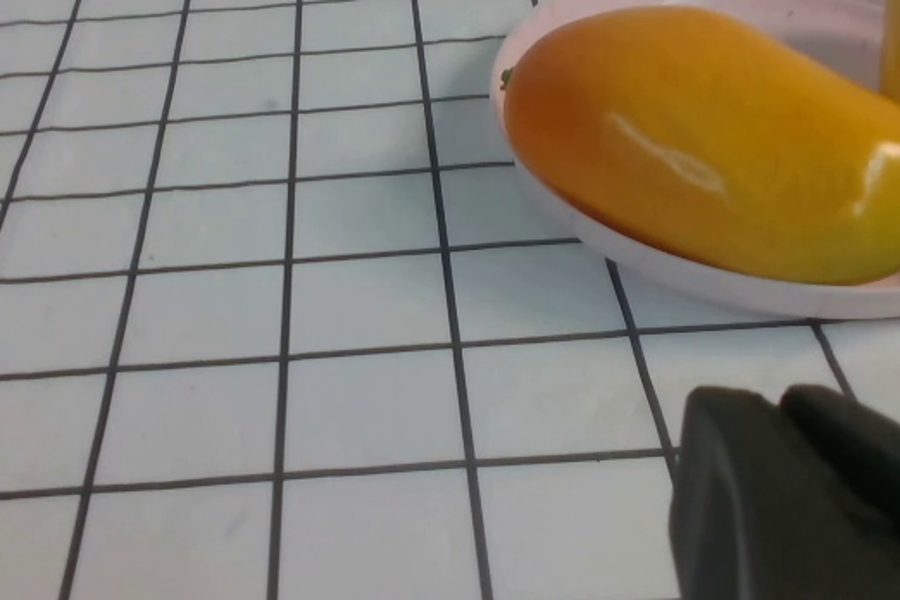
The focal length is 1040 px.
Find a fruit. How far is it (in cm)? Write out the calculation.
Position in the image: (681, 126)
Endpoints: (675, 252), (771, 41)
Span in the image = sqrt((771 - 675)^2 + (252 - 41)^2) = 232 px
True span ≈ 6.3 cm
Distance = focal length * true span / span in the image = 1040 * 6.3 / 232 = 28.2 cm
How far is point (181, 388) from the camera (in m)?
0.279
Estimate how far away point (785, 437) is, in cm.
9.8
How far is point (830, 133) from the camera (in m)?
0.260
